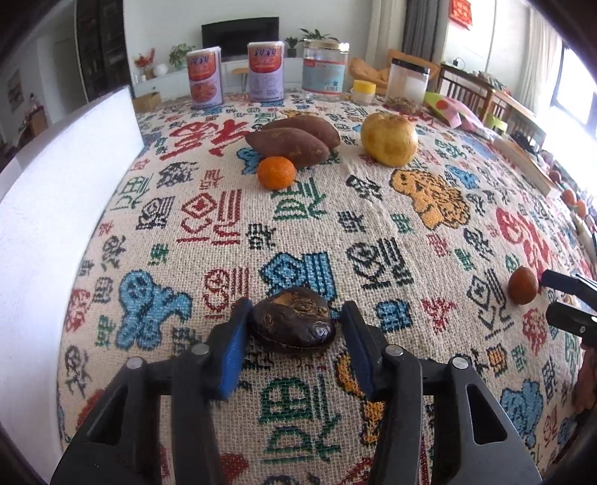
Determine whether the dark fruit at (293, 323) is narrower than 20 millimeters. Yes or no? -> no
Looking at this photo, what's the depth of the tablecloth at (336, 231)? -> about 163 millimeters
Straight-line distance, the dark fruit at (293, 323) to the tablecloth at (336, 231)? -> about 85 millimeters
